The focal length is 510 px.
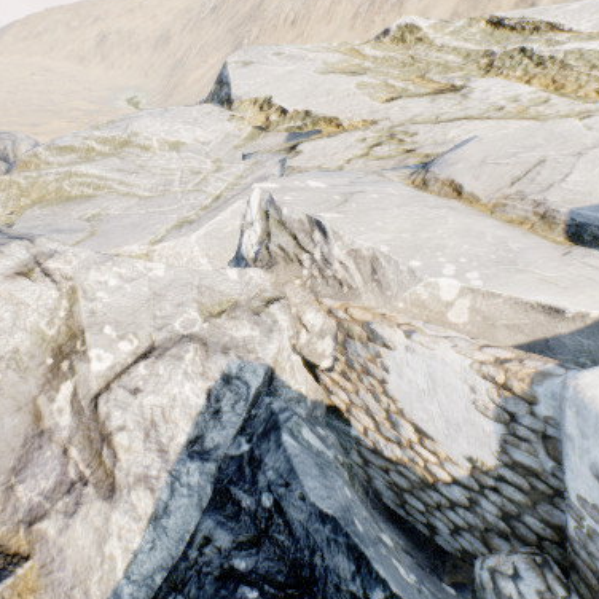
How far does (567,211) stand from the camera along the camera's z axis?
7.64 meters

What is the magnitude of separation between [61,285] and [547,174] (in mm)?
7249

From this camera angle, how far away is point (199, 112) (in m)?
15.2

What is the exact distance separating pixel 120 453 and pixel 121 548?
0.85 metres

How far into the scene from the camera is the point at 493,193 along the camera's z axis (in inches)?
326

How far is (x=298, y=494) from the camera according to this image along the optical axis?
5144 mm

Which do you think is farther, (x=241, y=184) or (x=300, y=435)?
(x=241, y=184)

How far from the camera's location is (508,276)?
21.5ft

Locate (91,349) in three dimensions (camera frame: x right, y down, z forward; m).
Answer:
(-2.52, 0.59, 6.00)

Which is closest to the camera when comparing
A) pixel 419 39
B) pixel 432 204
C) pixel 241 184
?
pixel 432 204

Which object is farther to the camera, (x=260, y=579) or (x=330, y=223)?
(x=330, y=223)

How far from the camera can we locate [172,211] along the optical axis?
10.6 meters

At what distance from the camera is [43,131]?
4832 centimetres

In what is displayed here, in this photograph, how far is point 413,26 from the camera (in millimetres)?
14411

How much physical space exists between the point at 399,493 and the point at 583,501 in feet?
9.81

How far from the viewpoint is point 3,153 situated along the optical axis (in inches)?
719

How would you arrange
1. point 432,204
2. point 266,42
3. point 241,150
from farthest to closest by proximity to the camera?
point 266,42 → point 241,150 → point 432,204

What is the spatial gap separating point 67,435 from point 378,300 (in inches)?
158

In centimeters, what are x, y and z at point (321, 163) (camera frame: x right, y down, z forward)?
(45, -311, 1132)

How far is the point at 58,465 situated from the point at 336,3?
74.3 meters

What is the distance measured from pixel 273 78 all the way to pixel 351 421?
1069cm

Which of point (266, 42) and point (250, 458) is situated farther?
point (266, 42)

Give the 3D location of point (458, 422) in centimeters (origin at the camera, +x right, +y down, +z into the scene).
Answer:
(159, 122, 591)
